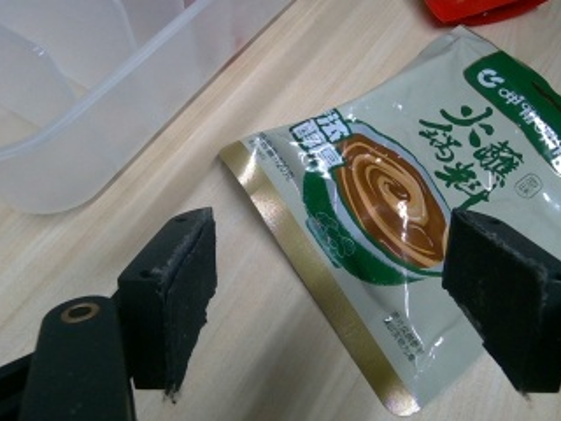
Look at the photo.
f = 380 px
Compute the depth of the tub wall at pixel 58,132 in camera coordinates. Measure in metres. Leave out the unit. 0.109
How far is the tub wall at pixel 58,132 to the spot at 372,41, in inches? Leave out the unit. 6.7
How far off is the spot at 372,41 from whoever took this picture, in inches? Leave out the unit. 8.3
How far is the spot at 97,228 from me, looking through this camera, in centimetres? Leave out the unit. 15.0
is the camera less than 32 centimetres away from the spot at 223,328 Yes.
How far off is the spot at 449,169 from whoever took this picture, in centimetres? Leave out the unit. 16.4
